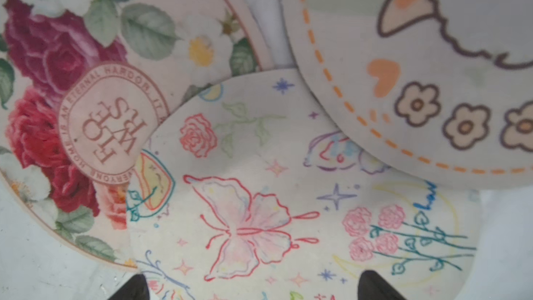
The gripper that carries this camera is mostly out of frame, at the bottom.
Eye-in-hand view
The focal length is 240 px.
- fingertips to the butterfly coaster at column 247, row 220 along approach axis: 1.6 in.
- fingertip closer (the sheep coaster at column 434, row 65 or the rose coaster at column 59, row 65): The sheep coaster.
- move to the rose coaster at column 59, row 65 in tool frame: Left by 3.9 in / up by 2.7 in / forward by 2.6 in.
